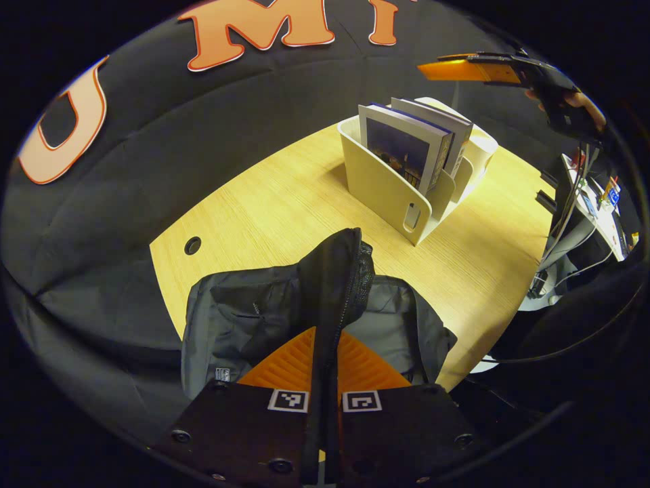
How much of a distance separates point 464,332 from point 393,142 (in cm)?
39.1

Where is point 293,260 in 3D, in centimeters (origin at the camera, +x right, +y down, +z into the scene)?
(-6.2, 3.7, 42.3)

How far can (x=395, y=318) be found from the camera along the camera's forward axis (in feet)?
1.039

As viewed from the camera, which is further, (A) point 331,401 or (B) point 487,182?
(B) point 487,182

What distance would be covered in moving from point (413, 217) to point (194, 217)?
55.9 cm

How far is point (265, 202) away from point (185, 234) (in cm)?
25.3

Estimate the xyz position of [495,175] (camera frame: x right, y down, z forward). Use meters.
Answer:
(0.516, -0.240, 0.475)

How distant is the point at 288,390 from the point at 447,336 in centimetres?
31.1

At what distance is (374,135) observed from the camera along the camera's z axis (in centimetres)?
32.8

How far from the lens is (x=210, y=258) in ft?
1.501

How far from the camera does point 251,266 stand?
430mm

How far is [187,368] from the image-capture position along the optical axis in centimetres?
24.8

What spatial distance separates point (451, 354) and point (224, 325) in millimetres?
402

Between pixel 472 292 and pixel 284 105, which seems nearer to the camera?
pixel 472 292

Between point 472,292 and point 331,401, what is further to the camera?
point 472,292

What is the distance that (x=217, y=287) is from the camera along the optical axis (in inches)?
13.79

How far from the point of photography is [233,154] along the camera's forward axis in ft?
1.667

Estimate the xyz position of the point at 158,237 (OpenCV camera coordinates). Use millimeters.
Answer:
(-514, -27, 525)

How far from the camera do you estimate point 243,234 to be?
1.570 ft

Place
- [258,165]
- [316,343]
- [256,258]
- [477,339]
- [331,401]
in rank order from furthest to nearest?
1. [258,165]
2. [256,258]
3. [477,339]
4. [316,343]
5. [331,401]

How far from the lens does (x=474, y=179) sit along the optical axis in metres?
0.430

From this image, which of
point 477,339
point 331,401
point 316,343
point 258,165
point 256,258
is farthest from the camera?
point 258,165

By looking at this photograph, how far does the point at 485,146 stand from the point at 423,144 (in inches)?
10.73
